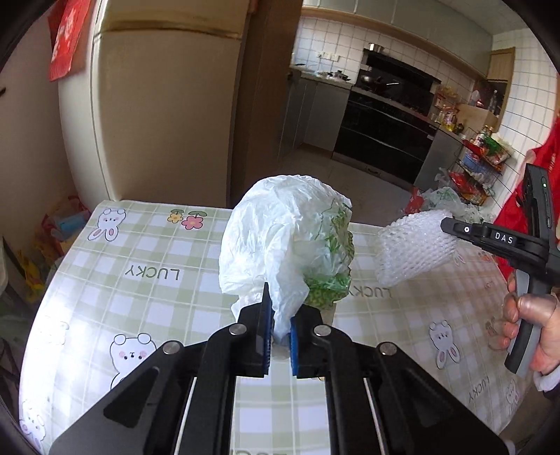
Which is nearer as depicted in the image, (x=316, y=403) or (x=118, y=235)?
(x=316, y=403)

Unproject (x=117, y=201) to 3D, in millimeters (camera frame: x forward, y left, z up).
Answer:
(376, 358, 69)

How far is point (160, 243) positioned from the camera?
32.6cm

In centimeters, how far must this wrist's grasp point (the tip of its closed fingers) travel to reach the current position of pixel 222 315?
16.6

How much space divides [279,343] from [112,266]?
12.58 inches

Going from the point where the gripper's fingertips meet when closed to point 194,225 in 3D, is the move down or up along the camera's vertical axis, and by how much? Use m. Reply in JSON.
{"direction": "up", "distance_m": 0.049}

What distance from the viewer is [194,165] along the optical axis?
59.6 cm

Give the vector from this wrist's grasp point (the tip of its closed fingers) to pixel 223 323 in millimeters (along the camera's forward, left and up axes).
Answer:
(121, 70, -81)

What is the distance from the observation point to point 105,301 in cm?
22.5

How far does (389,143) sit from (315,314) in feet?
7.022

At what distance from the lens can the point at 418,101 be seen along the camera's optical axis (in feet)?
5.323

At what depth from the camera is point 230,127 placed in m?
0.696

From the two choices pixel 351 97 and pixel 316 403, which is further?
pixel 351 97

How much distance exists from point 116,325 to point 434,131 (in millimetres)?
2339

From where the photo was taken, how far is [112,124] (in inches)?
11.18

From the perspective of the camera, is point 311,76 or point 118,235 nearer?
point 118,235

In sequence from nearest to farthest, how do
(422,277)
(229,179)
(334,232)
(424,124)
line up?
(334,232), (422,277), (229,179), (424,124)

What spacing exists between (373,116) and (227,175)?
1.598 metres

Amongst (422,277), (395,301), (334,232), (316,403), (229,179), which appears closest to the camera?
(334,232)

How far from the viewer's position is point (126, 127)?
320mm

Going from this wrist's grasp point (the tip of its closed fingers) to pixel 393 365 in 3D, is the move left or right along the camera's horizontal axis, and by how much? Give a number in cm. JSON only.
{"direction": "right", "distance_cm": 4.2}

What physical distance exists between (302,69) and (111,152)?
123.1 cm

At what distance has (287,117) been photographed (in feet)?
4.372

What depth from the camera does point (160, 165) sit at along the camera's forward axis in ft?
1.520

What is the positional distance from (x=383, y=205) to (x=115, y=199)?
1708 millimetres

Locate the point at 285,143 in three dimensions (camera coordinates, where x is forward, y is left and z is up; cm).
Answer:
(153.1, -4.9, 67.5)

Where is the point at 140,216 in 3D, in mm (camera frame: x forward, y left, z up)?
(364, 273, 33)
